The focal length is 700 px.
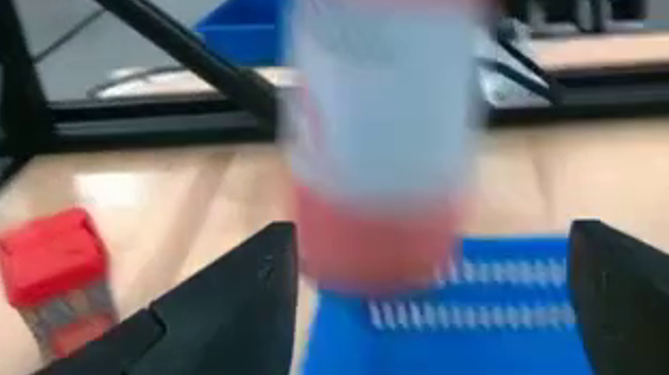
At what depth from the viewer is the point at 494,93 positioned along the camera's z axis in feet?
1.830

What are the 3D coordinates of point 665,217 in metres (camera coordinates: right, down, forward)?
(0.209, 0.019, 0.429)

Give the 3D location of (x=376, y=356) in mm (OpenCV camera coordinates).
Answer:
(22, 86, 361)

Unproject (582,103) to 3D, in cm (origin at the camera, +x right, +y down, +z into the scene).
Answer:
(19.7, -6.6, 53.8)

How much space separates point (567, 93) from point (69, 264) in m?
0.399

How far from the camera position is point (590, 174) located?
0.483 m

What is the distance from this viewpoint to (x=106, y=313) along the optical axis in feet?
1.107

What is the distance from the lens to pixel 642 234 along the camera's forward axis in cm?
41.9

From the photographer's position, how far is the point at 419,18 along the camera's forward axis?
9.1 cm

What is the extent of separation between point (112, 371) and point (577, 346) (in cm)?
32.2

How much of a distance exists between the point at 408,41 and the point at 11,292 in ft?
0.921

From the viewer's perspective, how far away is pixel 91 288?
12.93 inches

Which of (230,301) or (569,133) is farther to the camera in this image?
(569,133)

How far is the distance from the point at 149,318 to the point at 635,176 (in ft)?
1.510

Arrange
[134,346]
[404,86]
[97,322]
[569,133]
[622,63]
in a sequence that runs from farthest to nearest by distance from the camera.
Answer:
[622,63]
[569,133]
[97,322]
[404,86]
[134,346]

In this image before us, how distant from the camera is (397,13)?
91 millimetres

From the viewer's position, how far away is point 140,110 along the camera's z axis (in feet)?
2.092

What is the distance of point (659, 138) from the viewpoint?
509 mm

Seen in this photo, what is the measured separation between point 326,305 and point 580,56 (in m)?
0.416

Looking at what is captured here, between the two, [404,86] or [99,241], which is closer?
[404,86]

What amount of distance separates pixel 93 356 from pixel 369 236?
0.045m

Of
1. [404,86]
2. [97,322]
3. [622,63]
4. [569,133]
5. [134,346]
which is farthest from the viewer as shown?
[622,63]

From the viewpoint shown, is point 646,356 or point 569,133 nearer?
point 646,356
